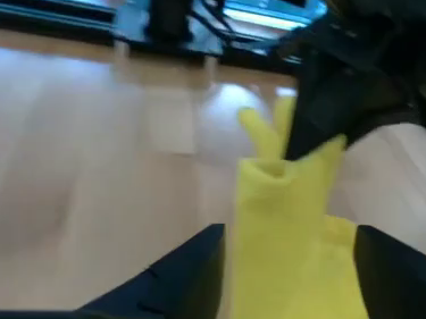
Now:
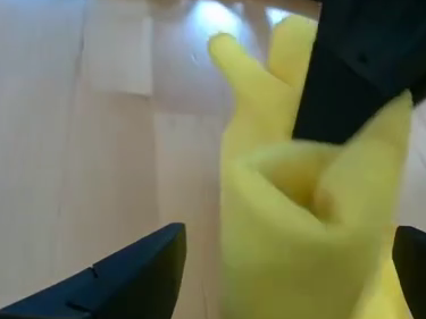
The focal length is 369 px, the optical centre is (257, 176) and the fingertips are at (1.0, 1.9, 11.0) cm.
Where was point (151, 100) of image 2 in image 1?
[194, 158]
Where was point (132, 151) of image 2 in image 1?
[183, 193]
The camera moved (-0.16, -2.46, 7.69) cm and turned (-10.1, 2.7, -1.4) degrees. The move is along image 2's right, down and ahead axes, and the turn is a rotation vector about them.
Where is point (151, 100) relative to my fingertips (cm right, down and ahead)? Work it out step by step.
In image 1: (194, 158)
Lens distortion: small
With the camera's turn undone = (194, 158) rotated by (10.1, -2.7, 1.4) degrees = (175, 89)
Disparity in x = 175 - 151 = 24 px
Pixels from centre = 175 - 257 = -82 px
Depth = (focal length * move right - pixels from centre * move ahead) / disparity = (369 * (-0.16) - (-82) * 7.69) / 24 = (-59.04 - (-630.58)) / 24 = 571.54 / 24 = 23.8 cm
Right of the camera = (x - centre x) * depth / focal length = (151 - 257) * 23.8 / 369 = -6.8 cm
Down from the camera = (y - centre y) * depth / focal length = (100 - 176) * 23.8 / 369 = -4.9 cm
Offset = (right, down, depth) - fingertips = (-6.8, -4.9, 23.8) - (1.0, 1.9, 11.0) = (-7.8, -6.8, 12.8) cm
If I closed now, would that point be between the fingertips? no
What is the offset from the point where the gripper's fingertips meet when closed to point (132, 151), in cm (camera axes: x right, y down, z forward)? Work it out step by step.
In image 1: (183, 193)
Lens distortion: small
With the camera's turn undone = (183, 193) rotated by (10.1, -2.7, 1.4) degrees = (164, 125)
Disparity in x = 164 - 132 = 32 px
Pixels from centre = 164 - 257 = -93 px
Depth = (focal length * move right - pixels from centre * move ahead) / disparity = (369 * (-0.16) - (-93) * 7.69) / 32 = (-59.04 - (-715.17)) / 32 = 656.13 / 32 = 20.5 cm
Right of the camera = (x - centre x) * depth / focal length = (132 - 257) * 20.5 / 369 = -6.9 cm
Down from the camera = (y - centre y) * depth / focal length = (151 - 176) * 20.5 / 369 = -1.4 cm
Offset = (right, down, depth) - fingertips = (-6.9, -1.4, 20.5) - (1.0, 1.9, 11.0) = (-7.9, -3.3, 9.5) cm
If I closed now, would that point be between the fingertips? no
